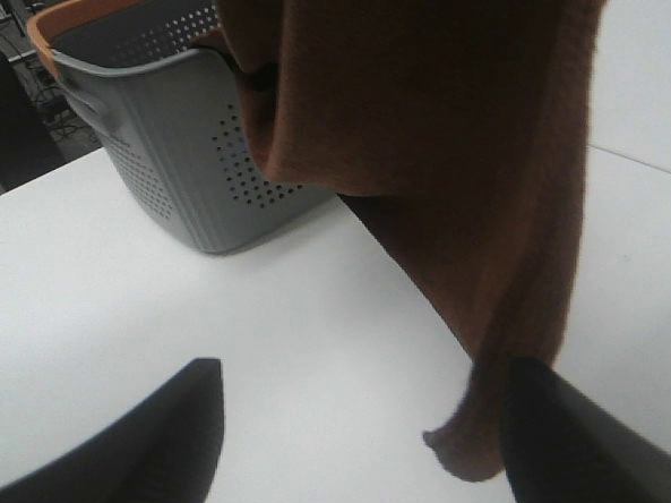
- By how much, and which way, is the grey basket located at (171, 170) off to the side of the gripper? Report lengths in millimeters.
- 133 mm left
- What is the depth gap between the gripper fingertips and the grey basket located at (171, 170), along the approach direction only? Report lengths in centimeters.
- approx. 31.2 cm
